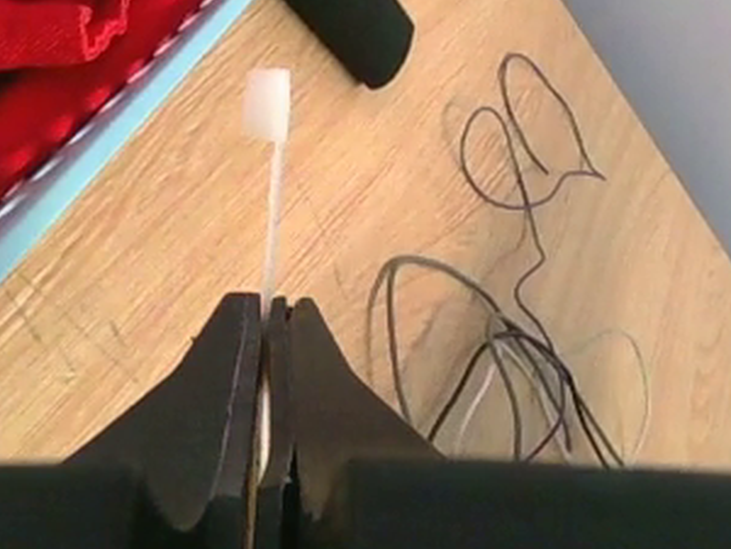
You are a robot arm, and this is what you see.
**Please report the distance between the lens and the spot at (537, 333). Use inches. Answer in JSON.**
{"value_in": 19.6}

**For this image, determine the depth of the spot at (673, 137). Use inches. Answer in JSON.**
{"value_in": 32.2}

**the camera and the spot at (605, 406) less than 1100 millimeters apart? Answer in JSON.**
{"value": true}

